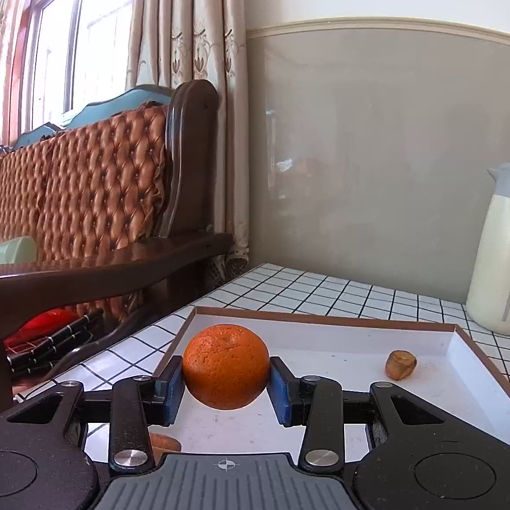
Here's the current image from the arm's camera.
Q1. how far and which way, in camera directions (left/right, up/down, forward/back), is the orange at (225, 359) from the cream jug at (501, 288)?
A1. Left by 16.4 in, then down by 1.0 in, then back by 9.3 in.

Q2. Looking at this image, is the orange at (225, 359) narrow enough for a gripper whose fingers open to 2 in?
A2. Yes.

